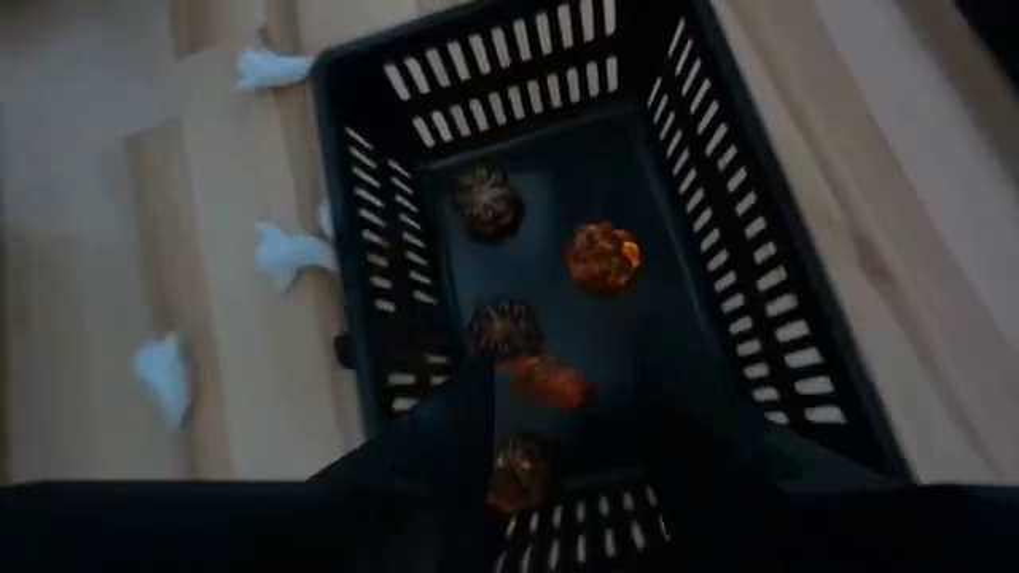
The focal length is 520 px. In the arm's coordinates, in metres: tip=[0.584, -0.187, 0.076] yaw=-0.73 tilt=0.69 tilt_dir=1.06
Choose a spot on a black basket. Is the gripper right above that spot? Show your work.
Black basket: pixel (749, 239)
Spot straight below the gripper: (578, 404)
Offset right in the picture ≈ 0.049 m
Offset up in the picture ≈ 0.038 m
Picture right, in the arm's axes = (cos(yaw), sin(yaw)) = (cos(-0.73), sin(-0.73)) = (0.745, -0.667)
Picture up, in the arm's axes = (-sin(yaw), cos(yaw)) = (0.667, 0.745)
Move = offset right · picture right + offset up · picture up = 0.049 · (0.745, -0.667) + 0.038 · (0.667, 0.745) = (0.062, -0.004) m
Target = tip + move = (0.584, -0.187) + (0.062, -0.004) = (0.646, -0.191) m
Distance to move = √(0.062² + (-0.004)²) = 0.062 m
Lined up (within 0.02 m)? 0.062 ≥ 0.02, so no
